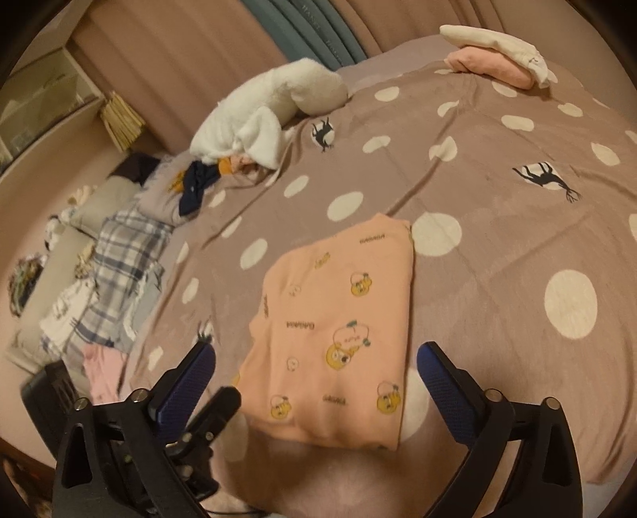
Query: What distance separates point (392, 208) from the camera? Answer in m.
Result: Its depth is about 0.298 metres.
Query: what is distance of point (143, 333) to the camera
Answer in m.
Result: Point (143, 333) sits about 0.520 metres away.
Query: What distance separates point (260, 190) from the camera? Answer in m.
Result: 0.584 metres from the camera.
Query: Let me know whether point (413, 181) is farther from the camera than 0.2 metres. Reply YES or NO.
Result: YES
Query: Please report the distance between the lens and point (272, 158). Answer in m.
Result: Estimated at 0.562 metres.
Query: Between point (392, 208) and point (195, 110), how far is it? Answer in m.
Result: Estimated: 1.452 metres.
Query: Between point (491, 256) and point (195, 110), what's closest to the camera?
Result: Point (491, 256) is the nearer one.
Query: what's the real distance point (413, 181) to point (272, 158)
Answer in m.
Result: Straight line: 0.386 metres.
